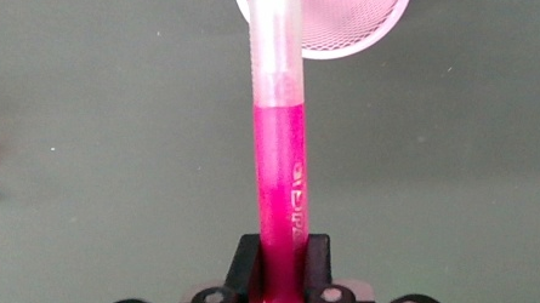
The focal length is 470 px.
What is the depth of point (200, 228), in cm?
47.1
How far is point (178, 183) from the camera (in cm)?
43.8
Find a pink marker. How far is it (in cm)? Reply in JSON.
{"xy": [276, 3], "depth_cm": 12.7}
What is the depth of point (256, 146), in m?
0.14
